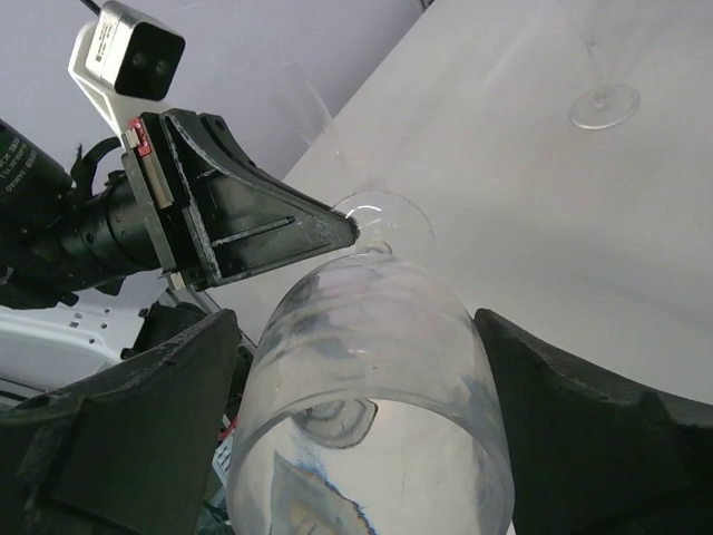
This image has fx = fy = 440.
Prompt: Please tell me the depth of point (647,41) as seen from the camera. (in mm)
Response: 511 mm.

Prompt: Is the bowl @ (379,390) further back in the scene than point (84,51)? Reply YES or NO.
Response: NO.

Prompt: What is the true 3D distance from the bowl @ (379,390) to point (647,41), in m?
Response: 0.62 m.

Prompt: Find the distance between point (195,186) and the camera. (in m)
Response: 0.24 m.

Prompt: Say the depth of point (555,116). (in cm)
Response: 52 cm.

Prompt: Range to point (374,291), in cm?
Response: 11 cm.

